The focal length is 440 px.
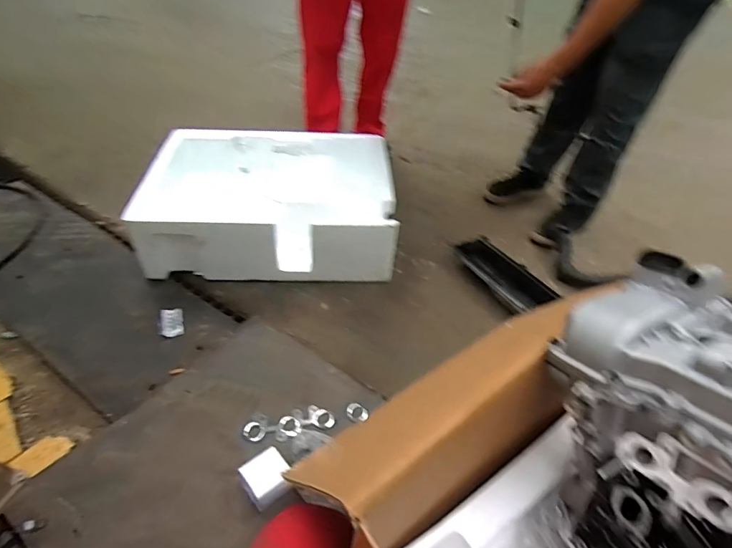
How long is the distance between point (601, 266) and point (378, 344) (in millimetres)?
860

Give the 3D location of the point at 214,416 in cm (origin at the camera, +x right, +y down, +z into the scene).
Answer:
(-33.6, 31.5, 96.4)

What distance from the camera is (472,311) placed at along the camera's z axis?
1.218 m

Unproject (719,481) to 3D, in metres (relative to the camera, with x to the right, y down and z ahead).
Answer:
(0.362, 0.213, 0.458)

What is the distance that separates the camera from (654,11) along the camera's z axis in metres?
1.143

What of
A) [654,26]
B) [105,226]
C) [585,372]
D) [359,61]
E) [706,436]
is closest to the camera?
[706,436]

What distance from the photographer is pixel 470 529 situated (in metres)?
0.625

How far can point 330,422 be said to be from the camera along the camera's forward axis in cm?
98.6

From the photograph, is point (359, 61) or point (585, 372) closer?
point (585, 372)

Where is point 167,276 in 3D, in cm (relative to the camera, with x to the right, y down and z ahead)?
(-59.0, 0.7, 130.1)

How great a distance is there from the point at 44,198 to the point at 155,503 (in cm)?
126.7

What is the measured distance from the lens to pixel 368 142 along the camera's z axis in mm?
1457

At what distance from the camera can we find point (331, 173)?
57.83 inches

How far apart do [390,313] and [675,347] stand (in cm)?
80.2

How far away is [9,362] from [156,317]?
37.5 centimetres

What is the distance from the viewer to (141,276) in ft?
4.153

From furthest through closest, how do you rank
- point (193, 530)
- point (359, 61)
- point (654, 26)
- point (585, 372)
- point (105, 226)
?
point (359, 61) > point (105, 226) > point (654, 26) > point (193, 530) > point (585, 372)

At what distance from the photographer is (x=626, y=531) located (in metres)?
0.574

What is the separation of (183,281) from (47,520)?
65.8 centimetres

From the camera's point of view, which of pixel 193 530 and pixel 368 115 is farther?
pixel 368 115

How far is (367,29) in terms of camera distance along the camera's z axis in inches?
63.75

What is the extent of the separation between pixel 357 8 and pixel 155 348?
1304 millimetres

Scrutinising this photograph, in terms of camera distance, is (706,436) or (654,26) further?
(654,26)
